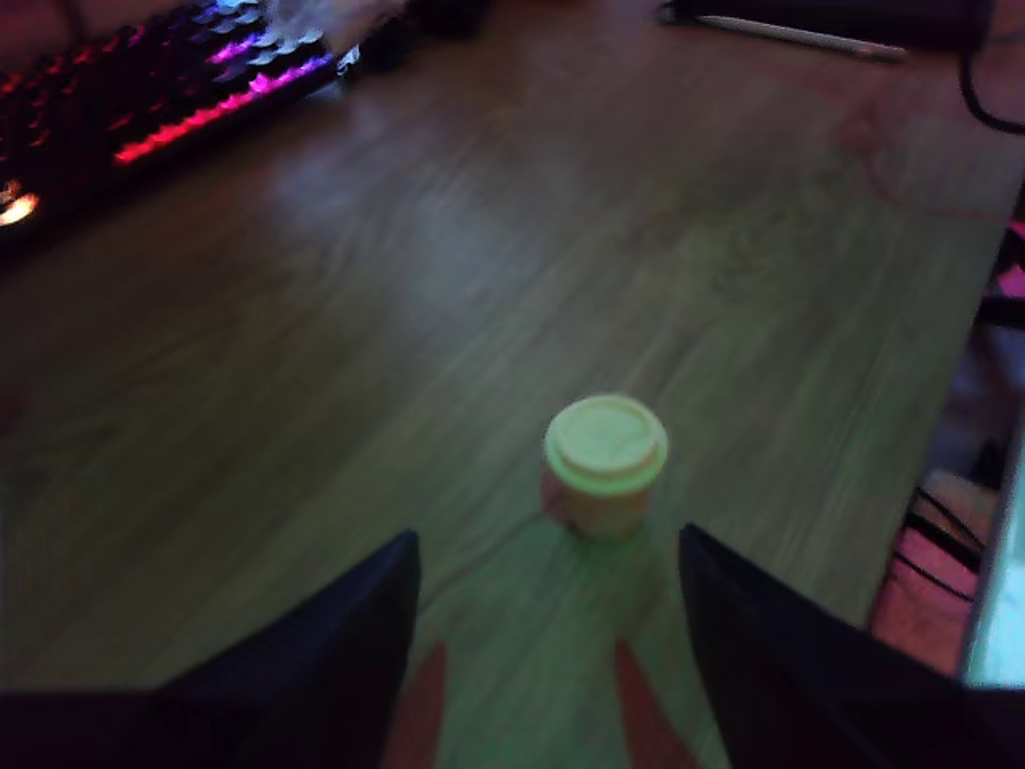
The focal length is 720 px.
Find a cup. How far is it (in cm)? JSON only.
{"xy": [606, 444], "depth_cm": 21.7}
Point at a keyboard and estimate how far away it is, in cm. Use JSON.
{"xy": [104, 111], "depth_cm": 40.6}
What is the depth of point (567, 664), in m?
0.21
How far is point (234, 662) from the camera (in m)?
0.08
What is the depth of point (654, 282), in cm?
32.9
